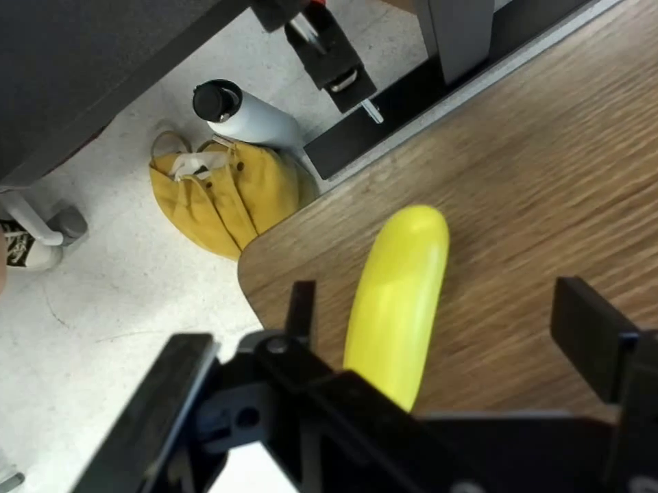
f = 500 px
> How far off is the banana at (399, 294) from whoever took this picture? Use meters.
0.160 meters
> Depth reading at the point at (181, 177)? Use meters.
0.837 meters
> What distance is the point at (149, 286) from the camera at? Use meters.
0.995 meters
